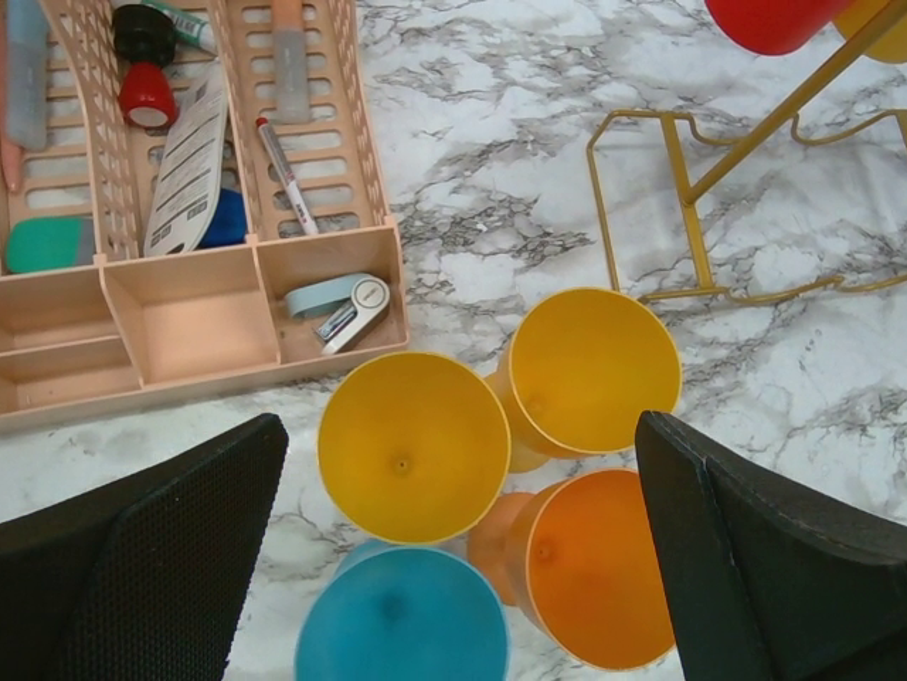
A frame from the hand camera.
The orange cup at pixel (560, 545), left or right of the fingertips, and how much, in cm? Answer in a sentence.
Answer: The horizontal offset in the image from the tool tip to the orange cup at pixel (560, 545) is 5.1 cm right.
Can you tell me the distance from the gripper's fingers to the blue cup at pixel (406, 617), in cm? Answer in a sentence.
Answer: Distance from the claw tips to the blue cup at pixel (406, 617) is estimated at 22.8 cm.
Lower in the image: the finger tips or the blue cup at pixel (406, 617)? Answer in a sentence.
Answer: In the image, the blue cup at pixel (406, 617) appears lower than the finger tips.
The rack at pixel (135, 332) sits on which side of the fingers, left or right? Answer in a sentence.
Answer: From the hand's current position, the rack at pixel (135, 332) is to the left.
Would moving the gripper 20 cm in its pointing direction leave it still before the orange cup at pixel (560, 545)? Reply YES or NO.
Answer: NO
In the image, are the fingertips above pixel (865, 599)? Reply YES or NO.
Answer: YES.
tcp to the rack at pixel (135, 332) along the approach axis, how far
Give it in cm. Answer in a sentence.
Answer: The approach depth from the fingertips to the rack at pixel (135, 332) is about 16.1 cm.
